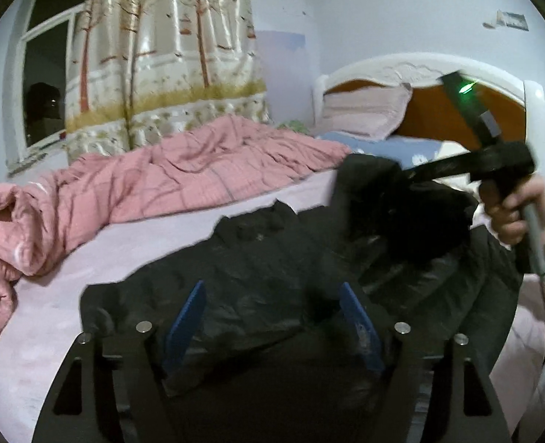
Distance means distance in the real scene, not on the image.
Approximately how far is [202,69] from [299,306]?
4.208 ft

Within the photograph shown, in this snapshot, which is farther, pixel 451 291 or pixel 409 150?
pixel 409 150

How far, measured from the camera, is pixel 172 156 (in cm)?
66.2

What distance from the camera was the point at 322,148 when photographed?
2.342 feet

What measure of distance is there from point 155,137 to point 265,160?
0.746 m

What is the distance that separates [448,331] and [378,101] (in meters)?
1.106

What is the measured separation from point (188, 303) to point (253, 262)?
0.683 ft

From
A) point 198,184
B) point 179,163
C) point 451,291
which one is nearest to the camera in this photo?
point 451,291

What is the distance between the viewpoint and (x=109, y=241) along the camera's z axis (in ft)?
1.431

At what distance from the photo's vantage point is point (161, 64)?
0.852 m

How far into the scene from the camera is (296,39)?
48.12 inches

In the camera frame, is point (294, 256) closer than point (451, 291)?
No

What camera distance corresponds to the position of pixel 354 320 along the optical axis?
0.089 meters

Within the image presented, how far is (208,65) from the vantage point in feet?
3.347

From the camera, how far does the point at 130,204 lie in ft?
1.728

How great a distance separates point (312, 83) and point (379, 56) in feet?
1.934

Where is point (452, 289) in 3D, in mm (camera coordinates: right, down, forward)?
(182, 69, 167)

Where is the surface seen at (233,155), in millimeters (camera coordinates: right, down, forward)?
(-118, -202, 668)

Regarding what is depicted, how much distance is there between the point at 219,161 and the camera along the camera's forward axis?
2.124 feet

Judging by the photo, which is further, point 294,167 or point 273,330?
point 294,167

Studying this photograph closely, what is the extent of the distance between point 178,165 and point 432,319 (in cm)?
72.3

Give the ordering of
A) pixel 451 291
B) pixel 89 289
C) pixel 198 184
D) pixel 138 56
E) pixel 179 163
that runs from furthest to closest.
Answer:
pixel 138 56 > pixel 179 163 > pixel 198 184 > pixel 89 289 > pixel 451 291

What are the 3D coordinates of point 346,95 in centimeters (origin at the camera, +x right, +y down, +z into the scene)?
(43.8, -74.6, 113.6)
